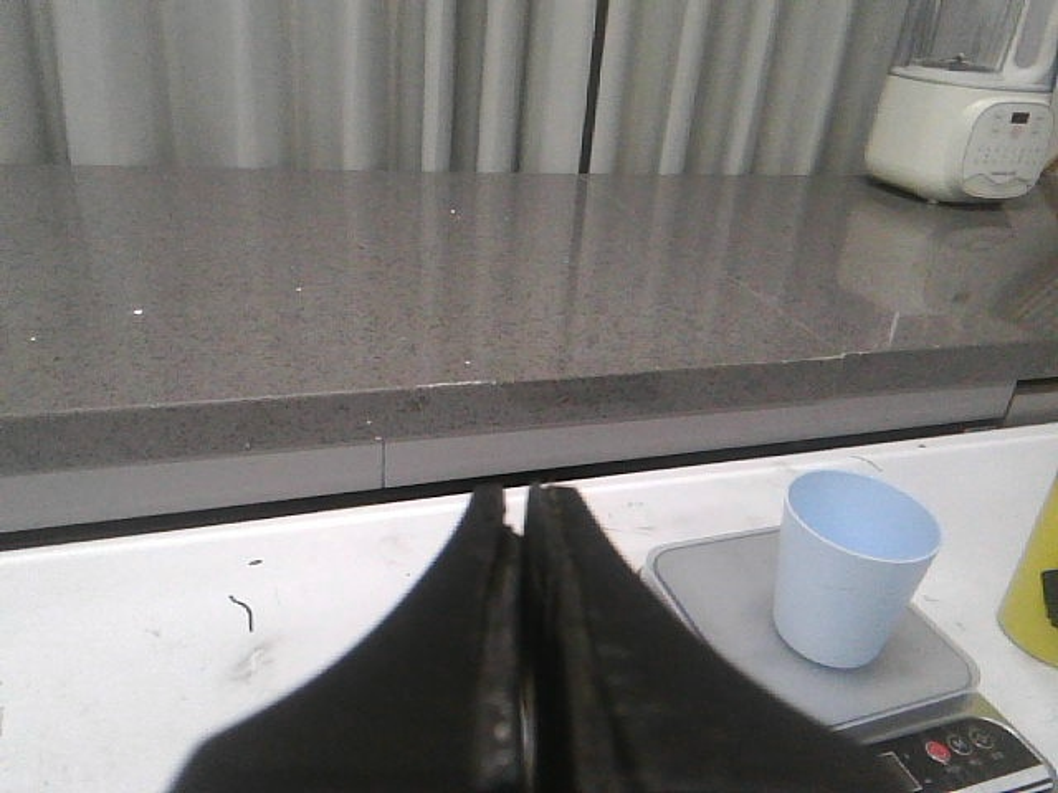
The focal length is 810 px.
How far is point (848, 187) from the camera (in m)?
1.264
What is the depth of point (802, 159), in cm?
131.5
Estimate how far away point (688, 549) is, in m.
0.509
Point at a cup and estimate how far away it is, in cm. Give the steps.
Position in the image: (853, 607)
Edges: (793, 648), (883, 483)
Size in the image = sqrt((883 - 793)^2 + (648 - 483)^2) = 188 px
Actual size: about 10.1 cm
Depth = focal length * actual size / size in the image = 810 * 10.1 / 188 = 43.5 cm
